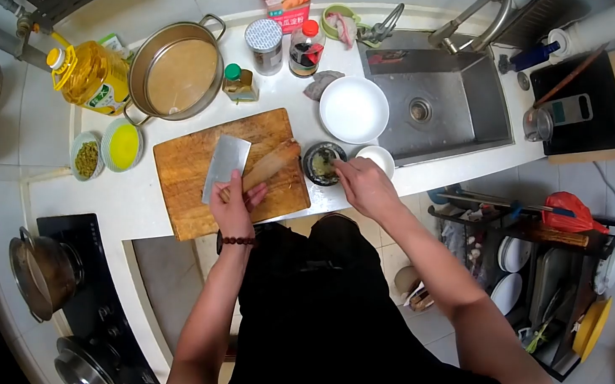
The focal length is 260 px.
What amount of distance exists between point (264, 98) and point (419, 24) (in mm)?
584

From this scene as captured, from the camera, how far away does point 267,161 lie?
0.459 metres

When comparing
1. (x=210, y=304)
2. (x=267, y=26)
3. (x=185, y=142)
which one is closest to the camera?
(x=210, y=304)

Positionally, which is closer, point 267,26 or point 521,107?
point 267,26

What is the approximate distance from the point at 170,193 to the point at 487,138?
1.236 meters

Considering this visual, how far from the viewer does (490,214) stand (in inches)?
46.41

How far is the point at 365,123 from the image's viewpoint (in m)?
0.635

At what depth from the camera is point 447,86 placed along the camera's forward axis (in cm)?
93.9

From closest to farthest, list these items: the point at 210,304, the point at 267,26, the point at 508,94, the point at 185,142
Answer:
the point at 210,304
the point at 267,26
the point at 185,142
the point at 508,94

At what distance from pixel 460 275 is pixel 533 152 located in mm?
833

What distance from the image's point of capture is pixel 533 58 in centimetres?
60.1

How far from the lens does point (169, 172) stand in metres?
0.636

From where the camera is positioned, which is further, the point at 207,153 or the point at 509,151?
the point at 509,151

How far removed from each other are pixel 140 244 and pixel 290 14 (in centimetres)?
90.1

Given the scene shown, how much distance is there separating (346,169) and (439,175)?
400 millimetres

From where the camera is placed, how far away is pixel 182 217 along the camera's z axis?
65.1 centimetres

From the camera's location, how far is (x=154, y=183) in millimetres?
664

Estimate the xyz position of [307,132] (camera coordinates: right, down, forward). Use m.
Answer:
(-0.001, -0.160, 0.681)

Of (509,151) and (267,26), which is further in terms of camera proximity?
(509,151)

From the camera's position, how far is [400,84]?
0.906m

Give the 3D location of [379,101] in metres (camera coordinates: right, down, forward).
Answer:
(0.182, -0.227, 0.609)

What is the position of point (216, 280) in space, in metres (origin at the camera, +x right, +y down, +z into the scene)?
(-0.147, 0.146, 0.386)

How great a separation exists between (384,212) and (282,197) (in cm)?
30.9
